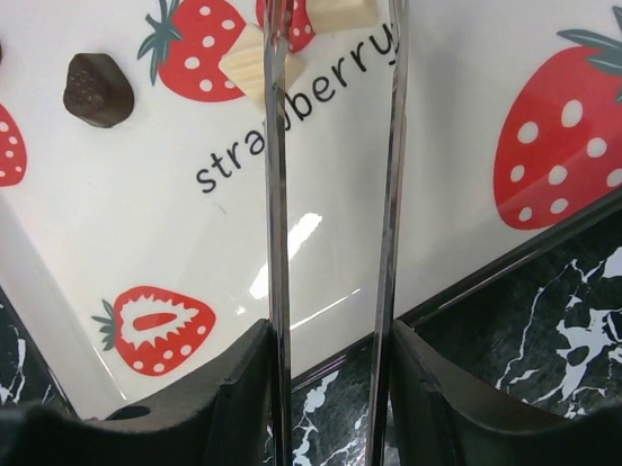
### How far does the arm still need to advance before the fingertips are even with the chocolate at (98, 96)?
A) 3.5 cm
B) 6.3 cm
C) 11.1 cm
C

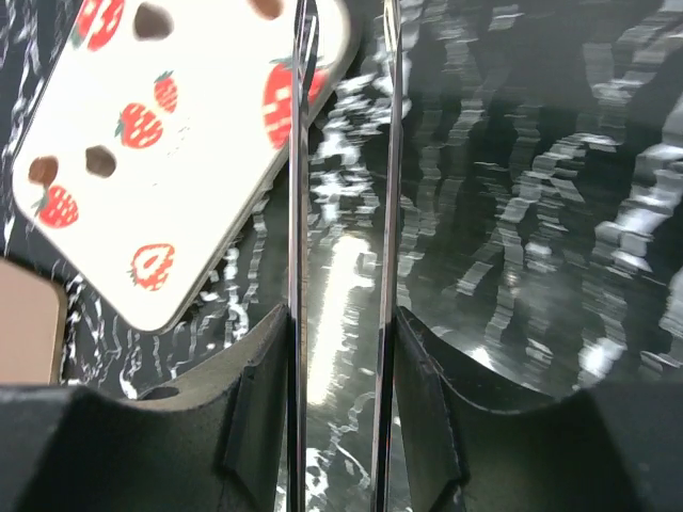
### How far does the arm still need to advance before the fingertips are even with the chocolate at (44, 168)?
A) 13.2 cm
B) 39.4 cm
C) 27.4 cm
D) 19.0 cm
C

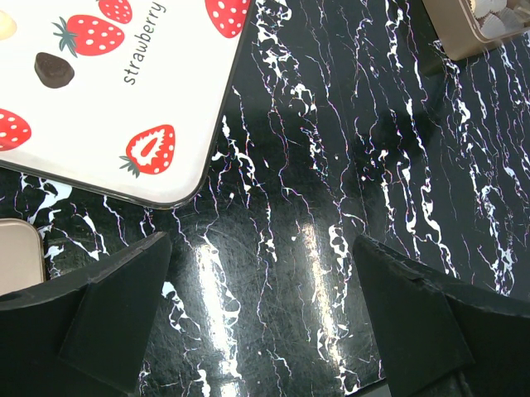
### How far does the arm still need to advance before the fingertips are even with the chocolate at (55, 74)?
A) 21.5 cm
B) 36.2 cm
A

